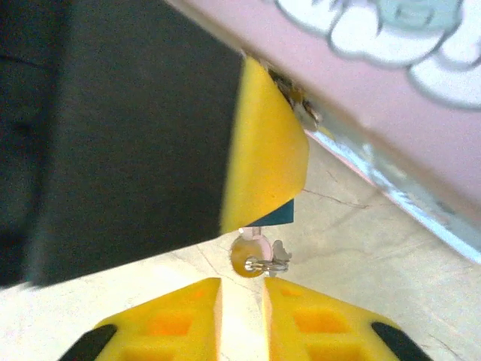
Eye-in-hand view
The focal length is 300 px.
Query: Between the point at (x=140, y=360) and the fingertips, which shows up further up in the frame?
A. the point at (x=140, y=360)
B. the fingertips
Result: B.
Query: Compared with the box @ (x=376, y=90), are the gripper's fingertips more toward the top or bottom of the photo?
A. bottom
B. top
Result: A.
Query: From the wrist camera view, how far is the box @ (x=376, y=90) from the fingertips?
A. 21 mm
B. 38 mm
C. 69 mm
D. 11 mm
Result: C.
